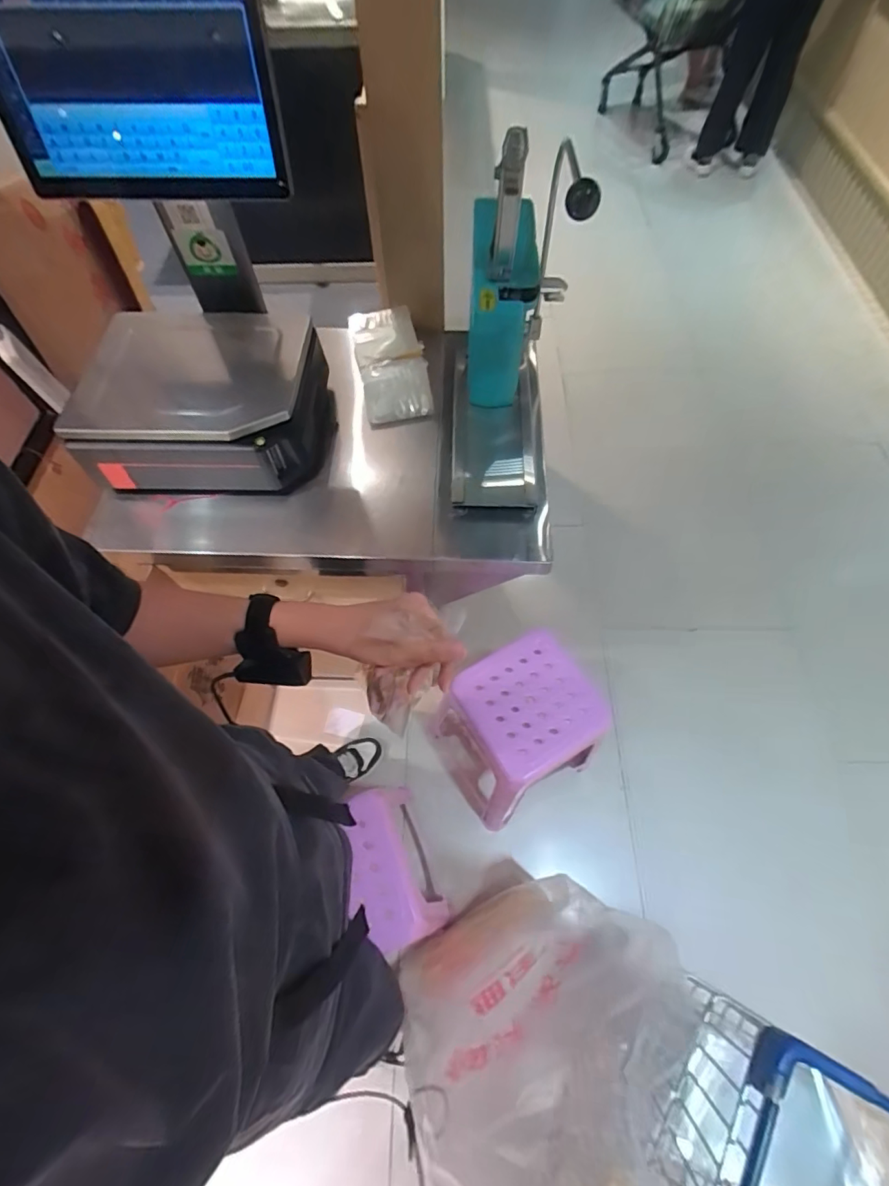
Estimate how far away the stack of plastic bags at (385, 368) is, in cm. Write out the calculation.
Edge pixels: (380, 310), (404, 422)
True size ~ 24.0 cm
Apparent size = sqrt((404 - 380)**2 + (422 - 310)**2) = 115 px
Focal length ~ 500 px
Depth = focal length * true size / apparent size = 500 * 24.0 / 115 = 104.3 cm
